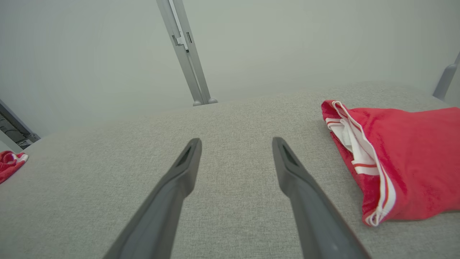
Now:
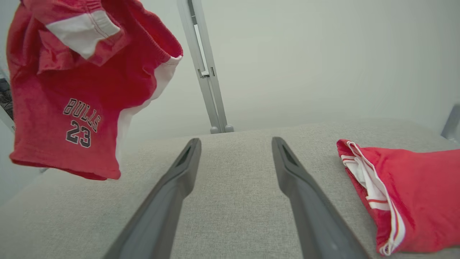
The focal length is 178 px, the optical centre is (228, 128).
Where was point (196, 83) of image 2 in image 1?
[172, 51]
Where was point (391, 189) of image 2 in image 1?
[381, 151]
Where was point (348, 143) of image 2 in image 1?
[334, 103]
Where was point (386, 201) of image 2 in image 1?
[374, 165]
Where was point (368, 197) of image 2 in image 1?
[354, 161]
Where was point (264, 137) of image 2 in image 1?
[244, 106]
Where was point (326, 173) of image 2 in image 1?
[309, 139]
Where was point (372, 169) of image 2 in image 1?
[360, 131]
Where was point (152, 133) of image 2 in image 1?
[131, 111]
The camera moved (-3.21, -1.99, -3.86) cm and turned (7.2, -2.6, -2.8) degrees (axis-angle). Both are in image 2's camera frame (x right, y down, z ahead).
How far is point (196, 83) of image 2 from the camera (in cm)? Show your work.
Match in image 1: (172, 51)
Lens distortion: small
With the camera's turn undone = (172, 51) rotated by (-7.2, 2.6, 2.8) degrees = (186, 75)
Shift in x = 186 − 196 = -10 px
Pixels from centre = 186 − 228 = -42 px
Depth = (focal length × move right − pixels from centre × move ahead) / shift = (178 × (-3.21) − (-42) × (-3.86)) / (-10) = (-571.38 − 162.12) / (-10) = -733.5 / (-10) = 73.3 cm
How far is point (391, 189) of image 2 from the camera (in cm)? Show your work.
Match in image 1: (381, 151)
Lens distortion: too large to triangulate
Depth by eye ≈ 22.7 cm
